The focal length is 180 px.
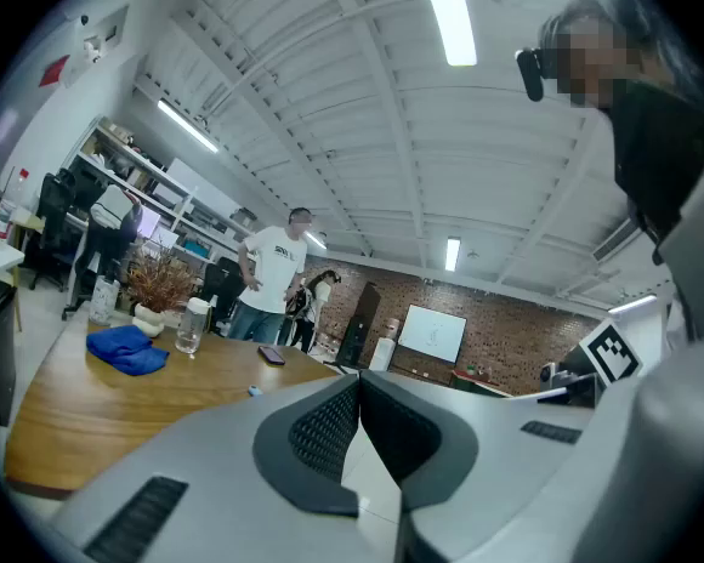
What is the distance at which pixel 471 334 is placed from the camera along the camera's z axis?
3.319m

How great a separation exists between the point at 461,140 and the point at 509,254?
2.268 m

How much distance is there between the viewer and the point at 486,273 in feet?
11.584

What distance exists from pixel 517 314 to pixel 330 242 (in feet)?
15.909

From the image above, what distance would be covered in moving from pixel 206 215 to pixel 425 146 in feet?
11.696

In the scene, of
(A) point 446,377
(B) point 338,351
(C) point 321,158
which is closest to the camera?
(C) point 321,158

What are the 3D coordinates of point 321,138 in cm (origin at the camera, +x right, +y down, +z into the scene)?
(-39.4, -178.5, 195.5)

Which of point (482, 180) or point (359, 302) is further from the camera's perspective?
point (359, 302)

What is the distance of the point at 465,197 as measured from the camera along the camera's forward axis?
6.639 feet

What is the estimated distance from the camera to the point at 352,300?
4.443 m

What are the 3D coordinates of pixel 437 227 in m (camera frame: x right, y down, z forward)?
(1.430, -0.915, 2.846)

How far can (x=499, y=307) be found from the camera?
10.828 feet

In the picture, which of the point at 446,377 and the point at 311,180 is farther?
the point at 446,377

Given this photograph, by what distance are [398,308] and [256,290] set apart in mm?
3232

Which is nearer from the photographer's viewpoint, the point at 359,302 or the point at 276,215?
the point at 359,302

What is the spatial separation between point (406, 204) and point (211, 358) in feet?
9.496

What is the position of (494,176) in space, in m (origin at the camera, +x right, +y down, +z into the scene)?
(1.554, -1.168, 1.545)

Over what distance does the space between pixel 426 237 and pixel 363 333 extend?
2326mm

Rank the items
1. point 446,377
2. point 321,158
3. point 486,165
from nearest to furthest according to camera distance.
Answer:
point 486,165, point 321,158, point 446,377

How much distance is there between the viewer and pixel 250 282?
137.5 centimetres

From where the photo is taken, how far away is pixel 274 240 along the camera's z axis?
146.4 centimetres

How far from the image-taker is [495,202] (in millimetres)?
1852

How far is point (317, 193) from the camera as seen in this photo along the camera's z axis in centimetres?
313.0
